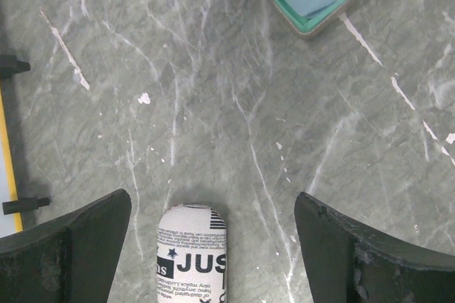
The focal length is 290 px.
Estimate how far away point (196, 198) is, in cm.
27.3
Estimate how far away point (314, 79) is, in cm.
23.8
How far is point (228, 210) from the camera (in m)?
0.27
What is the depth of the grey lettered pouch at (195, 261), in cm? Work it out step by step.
True span ≈ 6.0 cm
Opposite edges: (156, 261), (226, 261)
Span in pixels = 226 - 156 = 70 px
Depth = focal length × true span / span in pixels = 290 × 6.0 / 70 = 24.9 cm
